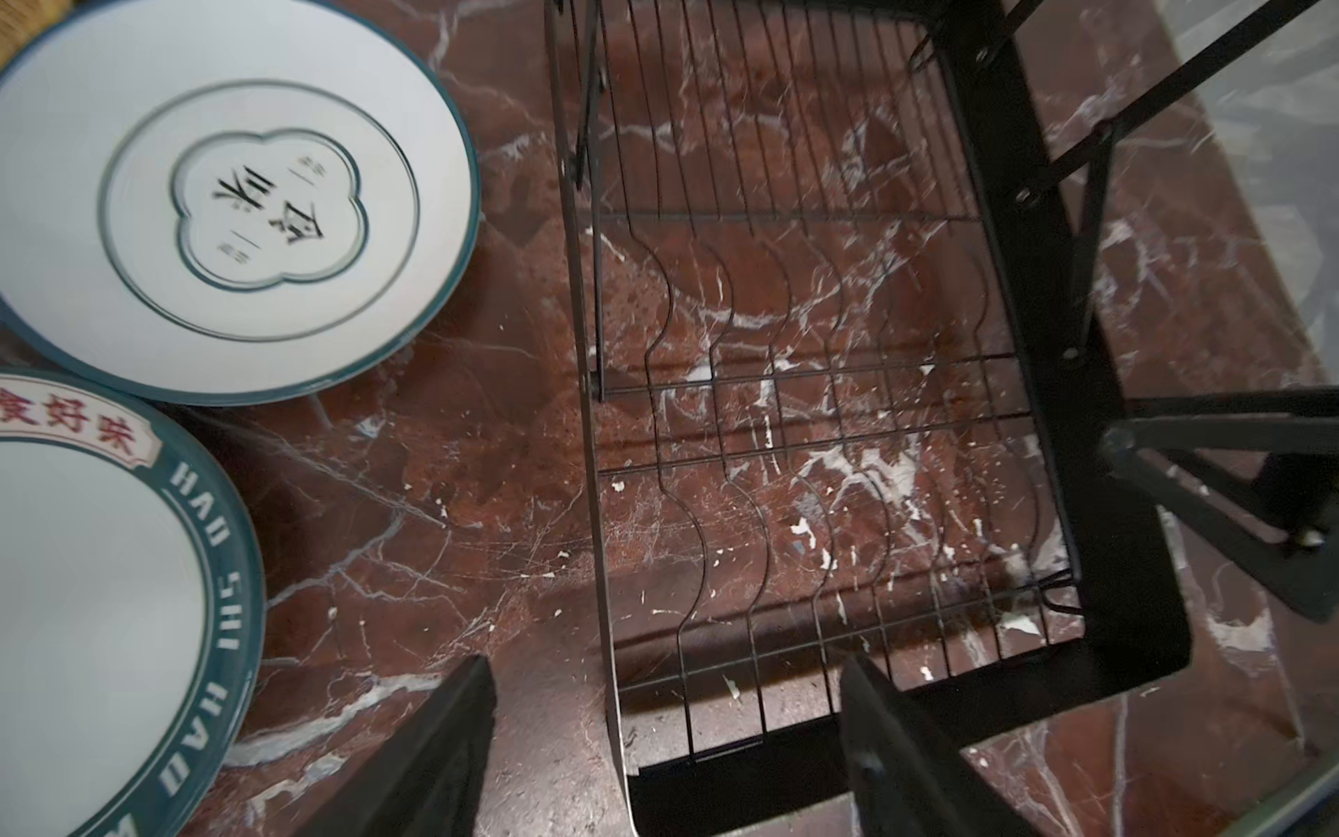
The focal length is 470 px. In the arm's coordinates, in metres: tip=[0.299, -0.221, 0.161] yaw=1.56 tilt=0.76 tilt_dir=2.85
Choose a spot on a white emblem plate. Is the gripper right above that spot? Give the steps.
White emblem plate: pixel (232, 196)
Spot straight below the gripper: (590, 603)
Offset right in the picture ≈ -0.185 m
Offset up in the picture ≈ 0.183 m
Picture right, in the arm's axes = (cos(yaw), sin(yaw)) = (cos(1.56), sin(1.56)) = (0.011, 1.000)
Picture up, in the arm's axes = (-sin(yaw), cos(yaw)) = (-1.000, 0.011)
Move = offset right × picture right + offset up × picture up = -0.185 × (0.011, 1.000) + 0.183 × (-1.000, 0.011) = (-0.185, -0.183) m
New position = tip + move = (0.299, -0.221) + (-0.185, -0.183) = (0.114, -0.404) m
Length of the move = √((-0.185)² + (-0.183)²) = 0.260 m
Lined up (within 0.02 m)? 0.260 ≥ 0.02, so no
